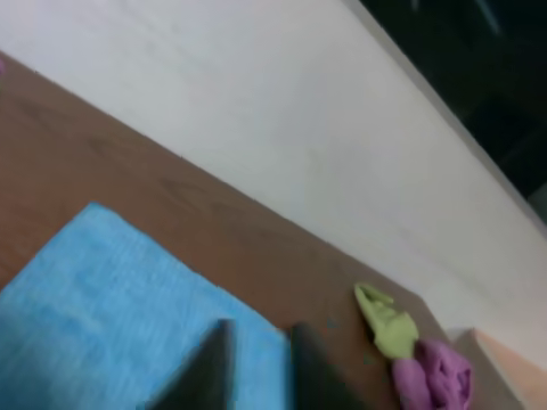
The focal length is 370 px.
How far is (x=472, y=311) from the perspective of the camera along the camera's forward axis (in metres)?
1.254

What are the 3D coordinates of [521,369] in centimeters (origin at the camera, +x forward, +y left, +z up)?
(138.5, -90.8, -60.5)

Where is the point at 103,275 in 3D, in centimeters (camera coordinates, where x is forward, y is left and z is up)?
(34.2, 16.2, -6.6)

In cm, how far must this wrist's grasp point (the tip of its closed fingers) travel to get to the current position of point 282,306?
44.5

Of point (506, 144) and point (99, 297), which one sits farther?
point (506, 144)

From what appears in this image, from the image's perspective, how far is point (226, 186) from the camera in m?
0.676

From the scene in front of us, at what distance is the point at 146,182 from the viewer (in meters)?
0.503

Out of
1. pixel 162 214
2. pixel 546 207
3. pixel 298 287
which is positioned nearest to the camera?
pixel 162 214

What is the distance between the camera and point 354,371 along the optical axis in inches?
21.30

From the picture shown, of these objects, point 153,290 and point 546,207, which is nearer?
point 153,290

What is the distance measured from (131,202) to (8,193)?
13.9cm

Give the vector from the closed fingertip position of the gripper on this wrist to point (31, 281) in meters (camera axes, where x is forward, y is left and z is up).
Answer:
(0.191, 0.189, -0.028)

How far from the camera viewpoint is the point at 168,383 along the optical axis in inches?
12.28

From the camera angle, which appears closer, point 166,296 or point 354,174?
point 166,296

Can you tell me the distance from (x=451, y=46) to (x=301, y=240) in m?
0.446

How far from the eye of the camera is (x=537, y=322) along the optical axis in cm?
140.3

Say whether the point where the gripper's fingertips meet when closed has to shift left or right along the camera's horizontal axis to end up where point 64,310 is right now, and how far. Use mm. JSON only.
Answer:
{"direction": "left", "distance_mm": 164}

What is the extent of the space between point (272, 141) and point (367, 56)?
0.222 meters

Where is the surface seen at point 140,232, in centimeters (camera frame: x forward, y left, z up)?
(42.2, 15.4, -3.2)

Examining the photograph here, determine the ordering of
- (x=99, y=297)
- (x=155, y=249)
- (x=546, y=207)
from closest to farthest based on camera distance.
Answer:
(x=99, y=297) → (x=155, y=249) → (x=546, y=207)

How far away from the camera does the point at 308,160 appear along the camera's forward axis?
0.743m

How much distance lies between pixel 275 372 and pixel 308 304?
178mm

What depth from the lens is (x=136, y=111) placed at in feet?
1.968

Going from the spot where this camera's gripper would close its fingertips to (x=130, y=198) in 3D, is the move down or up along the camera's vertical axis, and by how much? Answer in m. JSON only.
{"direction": "up", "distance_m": 0.042}

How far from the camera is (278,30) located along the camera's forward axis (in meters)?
0.589

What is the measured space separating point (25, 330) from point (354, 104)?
0.619m

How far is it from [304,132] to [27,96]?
448 millimetres
